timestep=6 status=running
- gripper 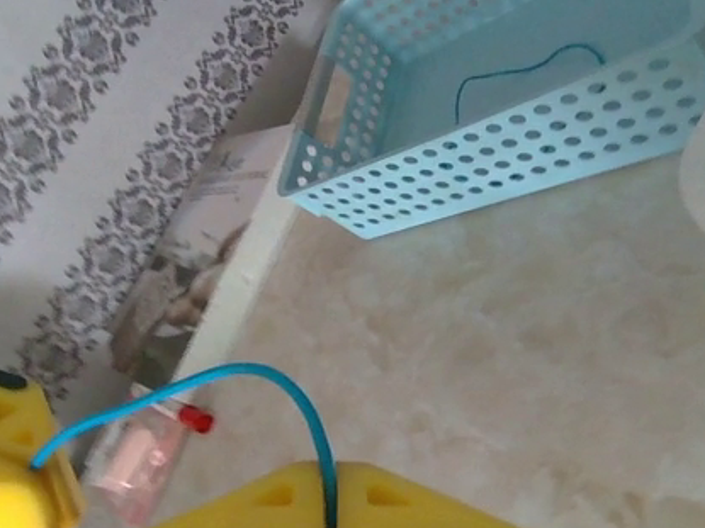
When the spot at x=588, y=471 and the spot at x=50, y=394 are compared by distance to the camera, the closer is the spot at x=588, y=471.
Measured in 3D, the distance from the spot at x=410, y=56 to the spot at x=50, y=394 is 0.506 m.
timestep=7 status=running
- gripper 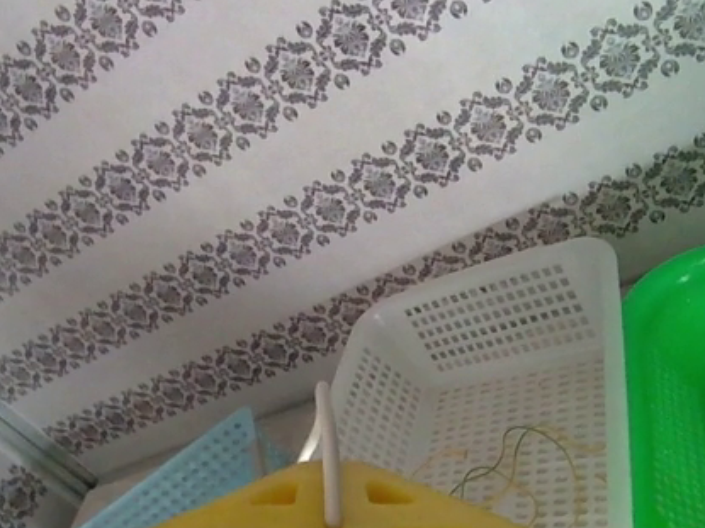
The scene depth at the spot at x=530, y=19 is 0.542 m.
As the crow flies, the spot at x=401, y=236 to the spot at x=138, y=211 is 0.285 m.
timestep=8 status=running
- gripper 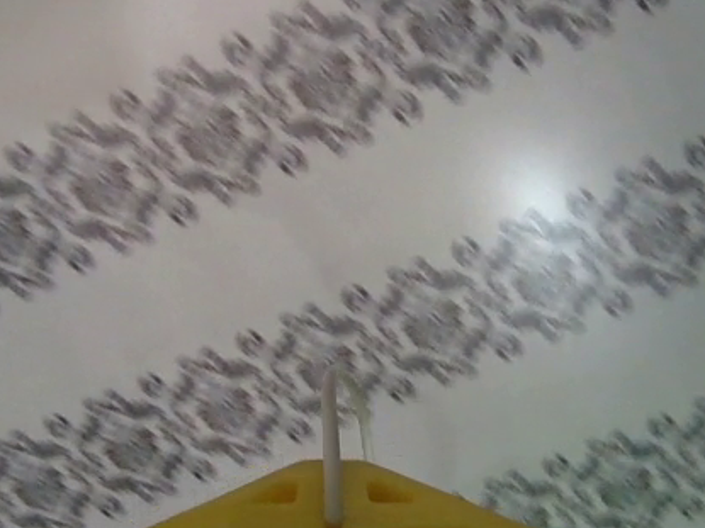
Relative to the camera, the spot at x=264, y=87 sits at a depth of 0.308 m.
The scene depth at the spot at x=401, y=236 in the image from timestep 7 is 0.690 m.
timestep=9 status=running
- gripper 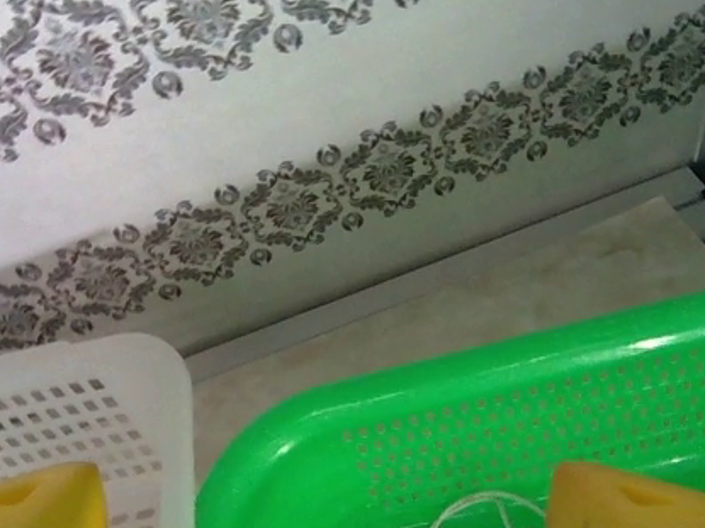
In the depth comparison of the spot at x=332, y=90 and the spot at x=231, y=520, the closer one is the spot at x=231, y=520.
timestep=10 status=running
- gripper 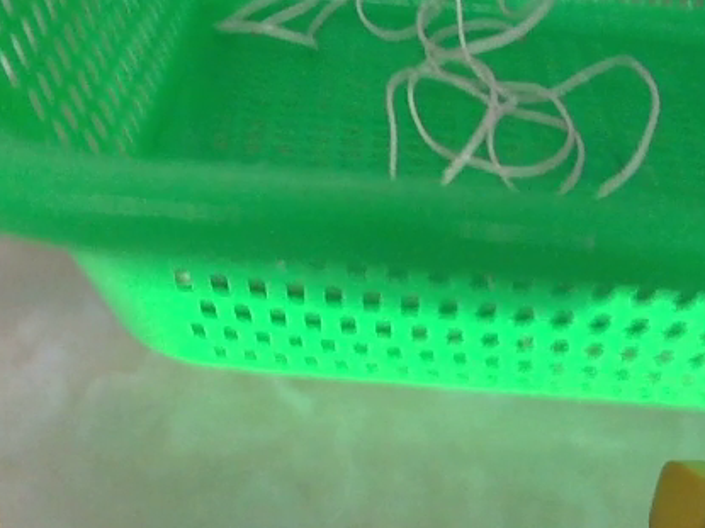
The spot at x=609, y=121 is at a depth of 0.256 m.
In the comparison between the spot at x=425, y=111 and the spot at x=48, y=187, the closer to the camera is the spot at x=48, y=187.
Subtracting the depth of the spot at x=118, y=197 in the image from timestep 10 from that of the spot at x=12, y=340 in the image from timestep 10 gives 0.090 m.
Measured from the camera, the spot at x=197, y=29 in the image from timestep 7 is 0.582 m away.
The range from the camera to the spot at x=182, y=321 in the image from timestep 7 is 0.809 m.
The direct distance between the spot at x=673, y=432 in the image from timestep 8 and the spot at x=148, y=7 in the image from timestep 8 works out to 0.344 m.
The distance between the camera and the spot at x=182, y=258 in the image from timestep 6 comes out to 0.648 m.
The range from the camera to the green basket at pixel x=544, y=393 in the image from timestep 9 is 0.277 m.
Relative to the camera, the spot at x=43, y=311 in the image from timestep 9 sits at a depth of 0.389 m.
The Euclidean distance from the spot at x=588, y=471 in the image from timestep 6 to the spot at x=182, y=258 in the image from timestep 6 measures 0.443 m.
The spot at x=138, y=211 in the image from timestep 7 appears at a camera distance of 0.715 m.
